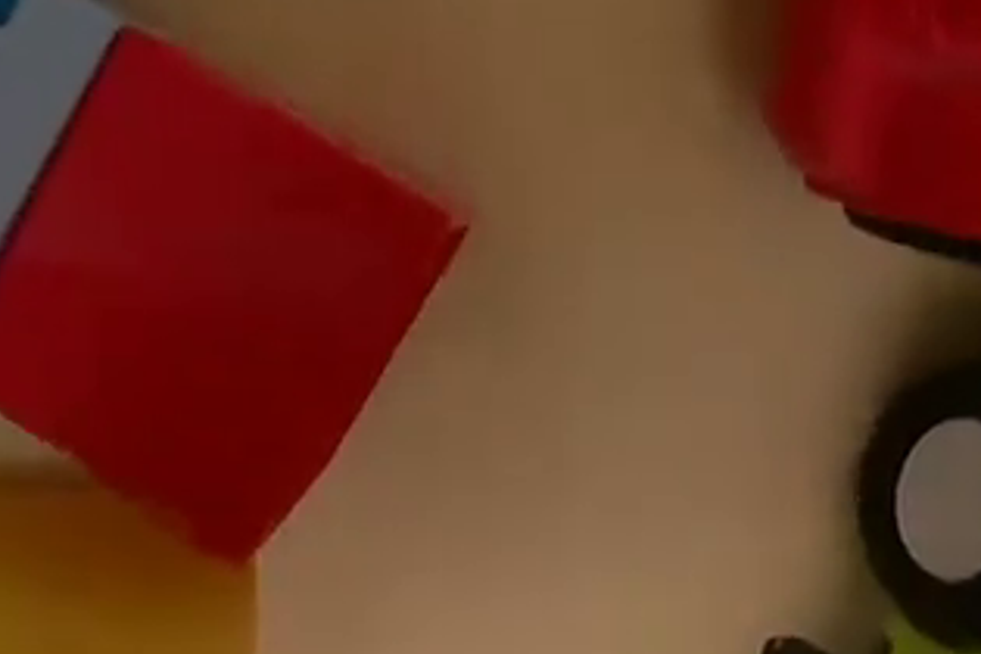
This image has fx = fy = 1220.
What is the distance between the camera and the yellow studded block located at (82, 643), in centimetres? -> 11.3 centimetres.
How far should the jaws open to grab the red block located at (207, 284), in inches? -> 1.2 inches.
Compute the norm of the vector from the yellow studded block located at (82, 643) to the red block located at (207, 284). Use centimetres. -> 4.0 centimetres.
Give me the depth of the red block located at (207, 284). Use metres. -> 0.097 metres.
